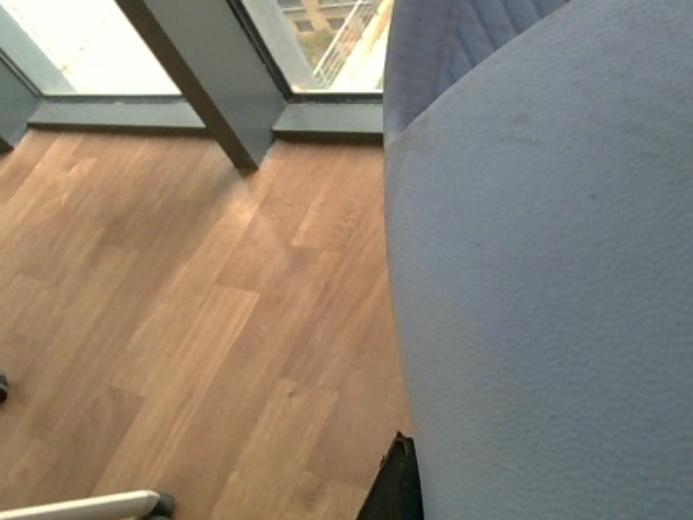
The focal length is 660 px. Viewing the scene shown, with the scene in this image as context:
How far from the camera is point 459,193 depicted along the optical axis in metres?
0.074

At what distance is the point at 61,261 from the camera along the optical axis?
129.3 centimetres

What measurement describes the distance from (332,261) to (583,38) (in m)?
0.968

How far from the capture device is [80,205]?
139.5 centimetres

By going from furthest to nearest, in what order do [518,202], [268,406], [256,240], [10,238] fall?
1. [10,238]
2. [256,240]
3. [268,406]
4. [518,202]

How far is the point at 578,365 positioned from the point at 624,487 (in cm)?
1.2

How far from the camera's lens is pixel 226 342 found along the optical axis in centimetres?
100.7

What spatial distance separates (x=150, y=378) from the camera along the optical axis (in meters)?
1.016

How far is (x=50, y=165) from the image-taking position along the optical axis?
1.545 meters

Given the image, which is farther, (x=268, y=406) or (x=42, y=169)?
(x=42, y=169)

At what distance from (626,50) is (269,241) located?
1.062 m

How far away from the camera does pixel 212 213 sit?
121.5 centimetres

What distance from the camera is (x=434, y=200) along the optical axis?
0.250 feet

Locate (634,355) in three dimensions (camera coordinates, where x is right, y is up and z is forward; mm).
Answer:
(27, -9, 60)

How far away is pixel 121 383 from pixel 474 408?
1.047m

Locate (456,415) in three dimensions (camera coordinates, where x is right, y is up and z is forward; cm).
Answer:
(1.2, -1.7, 7.0)

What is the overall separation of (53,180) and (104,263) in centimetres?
37.3

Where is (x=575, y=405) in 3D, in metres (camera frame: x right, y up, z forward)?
(0.022, -0.014, 0.061)

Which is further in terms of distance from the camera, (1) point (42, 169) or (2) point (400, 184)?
(1) point (42, 169)

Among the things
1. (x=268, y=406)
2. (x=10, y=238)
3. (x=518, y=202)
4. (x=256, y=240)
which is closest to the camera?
(x=518, y=202)

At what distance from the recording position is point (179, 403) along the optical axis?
963 mm

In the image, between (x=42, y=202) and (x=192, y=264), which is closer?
(x=192, y=264)

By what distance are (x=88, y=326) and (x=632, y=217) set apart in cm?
118.9
